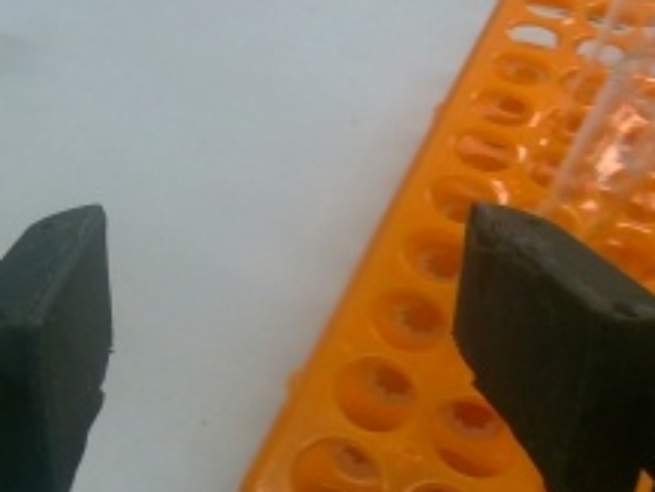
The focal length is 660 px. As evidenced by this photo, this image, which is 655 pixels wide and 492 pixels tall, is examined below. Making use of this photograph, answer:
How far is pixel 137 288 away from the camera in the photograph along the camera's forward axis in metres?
0.23

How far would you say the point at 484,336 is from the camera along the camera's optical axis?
0.10m

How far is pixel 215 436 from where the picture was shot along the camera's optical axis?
0.630 ft

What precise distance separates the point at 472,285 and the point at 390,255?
0.253 ft

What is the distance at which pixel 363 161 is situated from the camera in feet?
0.89

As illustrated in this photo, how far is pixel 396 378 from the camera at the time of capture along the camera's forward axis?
0.16 meters

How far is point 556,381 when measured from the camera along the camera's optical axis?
0.262ft

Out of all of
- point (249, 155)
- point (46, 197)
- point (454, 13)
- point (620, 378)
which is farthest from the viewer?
point (454, 13)

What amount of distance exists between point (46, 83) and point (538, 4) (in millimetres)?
215

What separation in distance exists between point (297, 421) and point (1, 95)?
0.23m

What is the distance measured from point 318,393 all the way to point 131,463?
7.1 cm

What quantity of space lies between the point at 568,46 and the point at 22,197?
0.694 ft

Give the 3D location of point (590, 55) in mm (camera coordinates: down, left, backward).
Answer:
(-66, -90, -243)

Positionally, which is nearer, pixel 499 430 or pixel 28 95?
pixel 499 430

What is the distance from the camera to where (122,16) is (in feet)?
1.09

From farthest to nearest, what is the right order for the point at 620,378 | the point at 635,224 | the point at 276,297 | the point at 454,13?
the point at 454,13, the point at 276,297, the point at 635,224, the point at 620,378

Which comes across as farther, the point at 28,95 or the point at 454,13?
the point at 454,13

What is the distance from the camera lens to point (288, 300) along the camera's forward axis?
22.6 cm

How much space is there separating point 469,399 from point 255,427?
0.07 m

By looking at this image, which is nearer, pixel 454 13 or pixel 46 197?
pixel 46 197

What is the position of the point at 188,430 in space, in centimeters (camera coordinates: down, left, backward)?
(5.5, 4.2, -19.3)

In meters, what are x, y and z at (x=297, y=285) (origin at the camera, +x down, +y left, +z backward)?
(0.014, 0.011, -0.230)

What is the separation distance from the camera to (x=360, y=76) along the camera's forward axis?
0.31 metres
